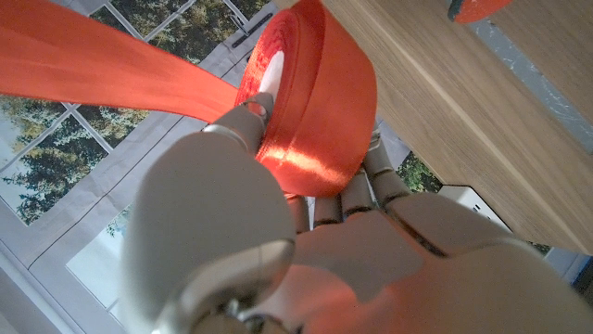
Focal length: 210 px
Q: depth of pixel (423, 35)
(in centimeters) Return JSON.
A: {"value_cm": 29.3}
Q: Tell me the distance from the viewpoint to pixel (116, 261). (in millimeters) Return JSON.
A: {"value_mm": 416}
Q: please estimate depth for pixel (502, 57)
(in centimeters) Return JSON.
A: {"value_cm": 24.6}
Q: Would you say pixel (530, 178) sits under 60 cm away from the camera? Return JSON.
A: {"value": true}
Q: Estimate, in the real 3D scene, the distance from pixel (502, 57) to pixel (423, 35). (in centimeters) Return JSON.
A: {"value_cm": 9.5}
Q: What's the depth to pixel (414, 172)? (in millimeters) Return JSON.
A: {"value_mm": 517}
